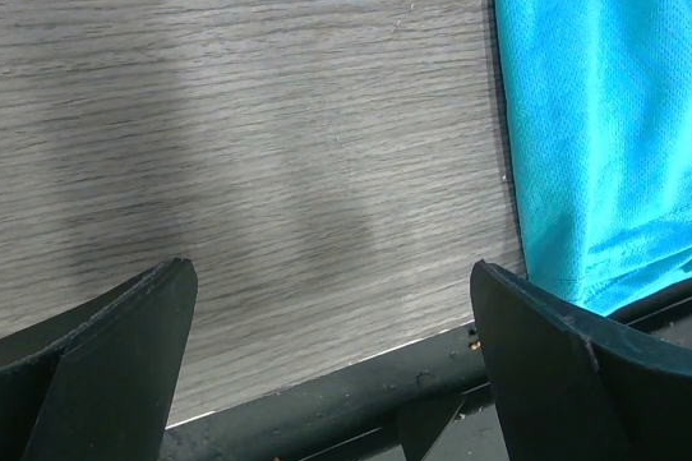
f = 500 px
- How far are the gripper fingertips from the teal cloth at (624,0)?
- 16 centimeters
